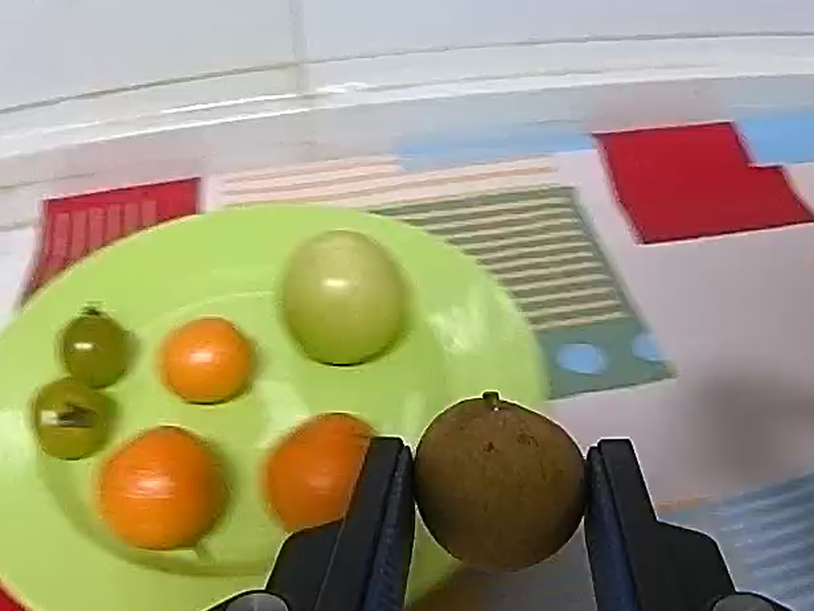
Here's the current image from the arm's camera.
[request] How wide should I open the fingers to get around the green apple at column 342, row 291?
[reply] 1.9 inches
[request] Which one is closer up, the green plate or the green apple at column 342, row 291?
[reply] the green plate
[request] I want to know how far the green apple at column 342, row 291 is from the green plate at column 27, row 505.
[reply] 5.5 inches
